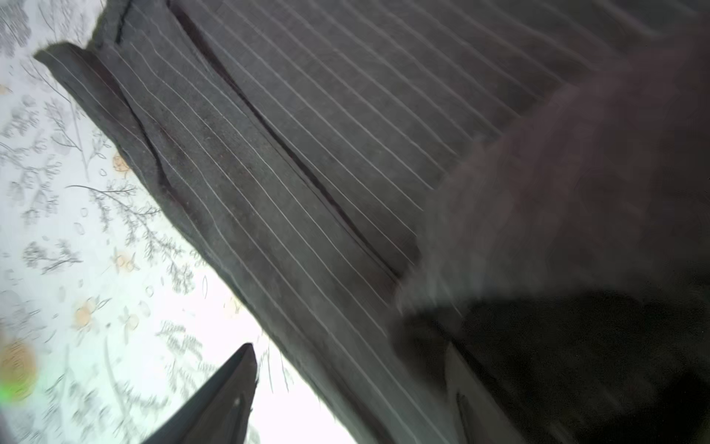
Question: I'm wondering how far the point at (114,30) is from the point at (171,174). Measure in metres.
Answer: 0.121 metres.

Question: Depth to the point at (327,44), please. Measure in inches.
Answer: 6.1 inches.

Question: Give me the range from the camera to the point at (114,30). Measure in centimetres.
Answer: 18.7 centimetres.

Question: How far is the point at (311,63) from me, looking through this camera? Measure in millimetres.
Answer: 155 millimetres.

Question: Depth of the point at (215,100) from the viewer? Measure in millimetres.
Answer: 166 millimetres.

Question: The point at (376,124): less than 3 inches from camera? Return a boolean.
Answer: False

